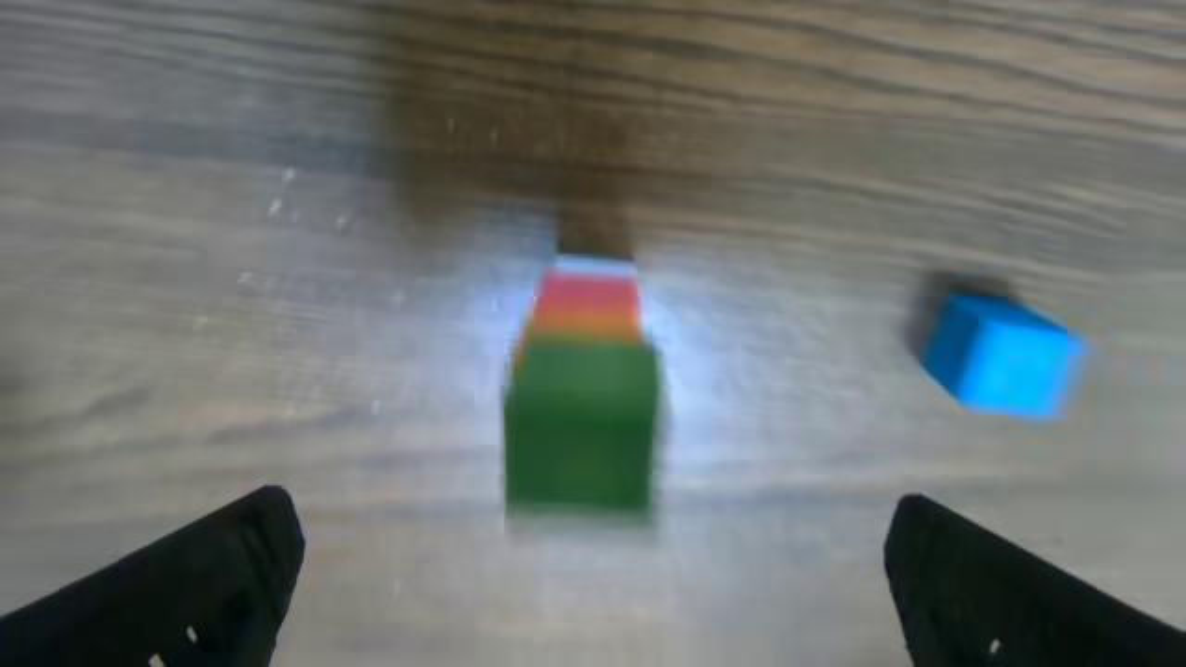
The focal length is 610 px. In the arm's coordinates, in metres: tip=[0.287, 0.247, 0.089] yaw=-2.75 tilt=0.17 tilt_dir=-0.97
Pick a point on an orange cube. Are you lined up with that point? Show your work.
Orange cube: at (590, 323)
Where the gripper would land: (594, 493)
Error right in the picture ≈ -0.004 m
Error up in the picture ≈ 0.022 m
Picture right, in the arm's axes = (cos(yaw), sin(yaw)) = (cos(-2.75), sin(-2.75)) = (-0.924, -0.382)
Picture up, in the arm's axes = (-sin(yaw), cos(yaw)) = (0.382, -0.924)
Move = error right × picture right + error up × picture up = -0.004 × (-0.924, -0.382) + 0.022 × (0.382, -0.924) = (0.012, -0.019) m
Goal = tip + move = (0.287, 0.247) + (0.012, -0.019) = (0.299, 0.228) m
Distance to move = √(0.012² + (-0.019)²) = 0.022 m
Lined up (within 0.02 m)? 0.022 ≥ 0.02, so no
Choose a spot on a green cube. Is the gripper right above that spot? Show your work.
Green cube: at (579, 425)
Where the gripper would land: (594, 493)
Error right in the picture ≈ -0.003 m
Error up in the picture ≈ 0.013 m
Picture right, in the arm's axes = (cos(yaw), sin(yaw)) = (cos(-2.75), sin(-2.75)) = (-0.924, -0.382)
Picture up, in the arm's axes = (-sin(yaw), cos(yaw)) = (0.382, -0.924)
Move = error right × picture right + error up × picture up = -0.003 × (-0.924, -0.382) + 0.013 × (0.382, -0.924) = (0.008, -0.011) m
Goal = tip + move = (0.287, 0.247) + (0.008, -0.011) = (0.295, 0.236) m
Distance to move = √(0.008² + (-0.011)²) = 0.014 m
Lined up (within 0.02 m)? 0.014 < 0.02, so yes
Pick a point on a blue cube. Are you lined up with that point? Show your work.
Blue cube: at (1001, 352)
Where the gripper would land: (594, 493)
Error right in the picture ≈ 0.111 m
Error up in the picture ≈ 0.005 m
Picture right, in the arm's axes = (cos(yaw), sin(yaw)) = (cos(-2.75), sin(-2.75)) = (-0.924, -0.382)
Picture up, in the arm's axes = (-sin(yaw), cos(yaw)) = (0.382, -0.924)
Move = error right × picture right + error up × picture up = 0.111 × (-0.924, -0.382) + 0.005 × (0.382, -0.924) = (-0.101, -0.047) m
Goal = tip + move = (0.287, 0.247) + (-0.101, -0.047) = (0.186, 0.200) m
Distance to move = √((-0.101)² + (-0.047)²) = 0.111 m
Lined up (within 0.02 m)? 0.111 ≥ 0.02, so no
